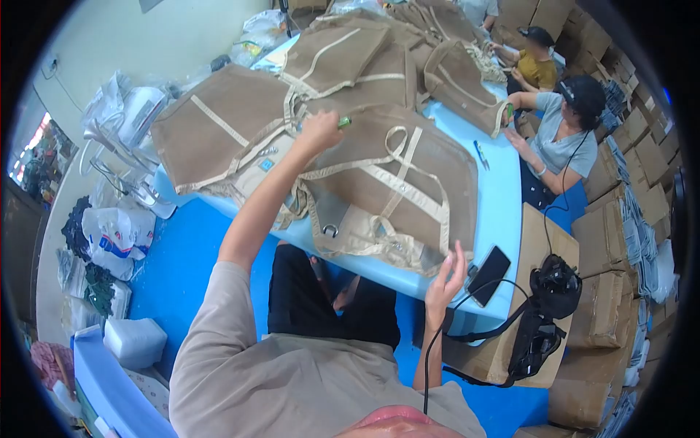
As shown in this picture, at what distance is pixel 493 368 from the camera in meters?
0.424

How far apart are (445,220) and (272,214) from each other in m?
0.359

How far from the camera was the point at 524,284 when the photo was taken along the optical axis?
51.5cm

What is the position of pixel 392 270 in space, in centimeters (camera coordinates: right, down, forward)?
(10.1, 10.4, 47.4)

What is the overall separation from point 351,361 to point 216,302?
0.407m

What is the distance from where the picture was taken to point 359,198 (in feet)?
1.790

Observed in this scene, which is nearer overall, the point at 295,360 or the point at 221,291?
the point at 221,291

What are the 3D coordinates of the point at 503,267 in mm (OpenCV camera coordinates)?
(424, 122, 489)

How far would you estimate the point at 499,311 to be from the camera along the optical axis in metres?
0.452

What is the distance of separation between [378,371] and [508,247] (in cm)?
49.9

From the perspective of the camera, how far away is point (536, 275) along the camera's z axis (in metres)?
0.515

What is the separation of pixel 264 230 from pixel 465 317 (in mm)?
700

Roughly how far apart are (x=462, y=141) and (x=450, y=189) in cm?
22.8

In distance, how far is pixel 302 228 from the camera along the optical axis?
0.526 metres

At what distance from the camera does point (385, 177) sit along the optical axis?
509mm

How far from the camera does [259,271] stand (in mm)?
1194

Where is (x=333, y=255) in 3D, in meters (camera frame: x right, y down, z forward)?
(-0.028, 0.067, 0.460)

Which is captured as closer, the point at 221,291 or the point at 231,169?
the point at 221,291

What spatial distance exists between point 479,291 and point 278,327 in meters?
0.557

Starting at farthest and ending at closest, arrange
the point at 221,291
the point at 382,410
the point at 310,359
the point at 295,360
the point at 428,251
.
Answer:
the point at 428,251 → the point at 310,359 → the point at 295,360 → the point at 221,291 → the point at 382,410

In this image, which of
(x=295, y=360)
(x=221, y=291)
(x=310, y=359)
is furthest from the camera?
(x=310, y=359)

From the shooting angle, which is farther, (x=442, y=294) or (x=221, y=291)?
(x=442, y=294)

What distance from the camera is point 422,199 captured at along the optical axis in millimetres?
492
